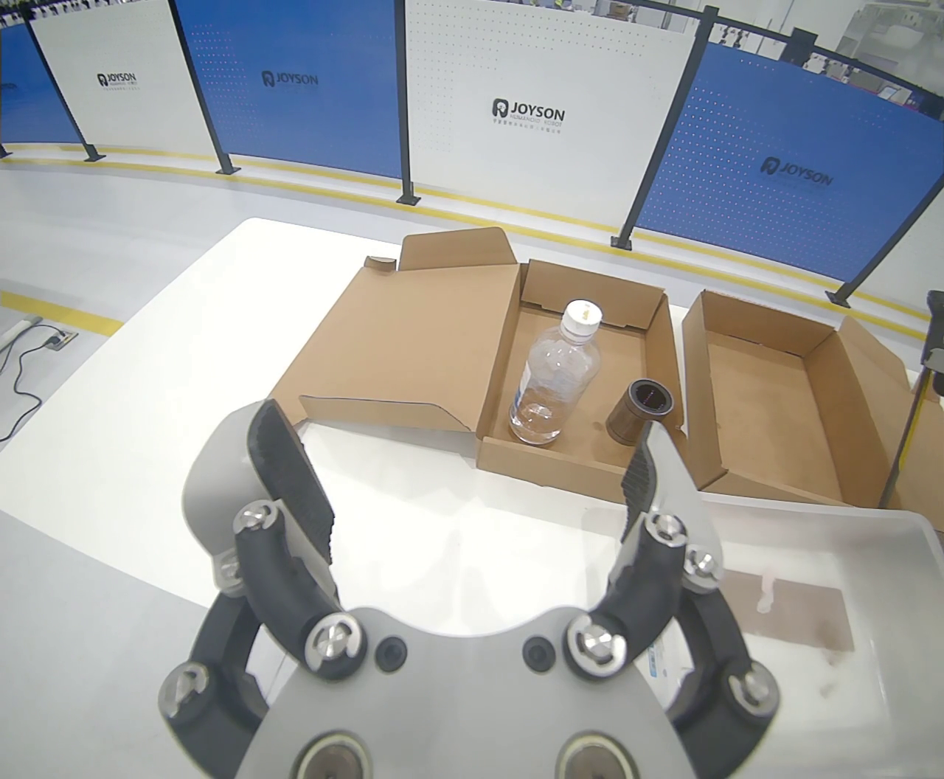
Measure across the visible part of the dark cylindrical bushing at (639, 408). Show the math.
Physical span ≈ 8.2 cm
Endpoints: (611, 437), (662, 386)
Span in the image = √((662 − 611)² + (437 − 386)²) = 72 px
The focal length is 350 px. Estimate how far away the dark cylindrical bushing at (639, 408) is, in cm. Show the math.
Distance = focal length × physical span ÷ span in the image = 350 × 8.2 ÷ 72 = 39.9 cm
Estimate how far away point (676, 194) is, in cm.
196.0
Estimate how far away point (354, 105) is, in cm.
204.1
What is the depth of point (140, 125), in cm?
244.9
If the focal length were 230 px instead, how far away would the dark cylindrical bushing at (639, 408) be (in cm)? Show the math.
Distance = focal length × physical span ÷ span in the image = 230 × 8.2 ÷ 72 = 26.2 cm
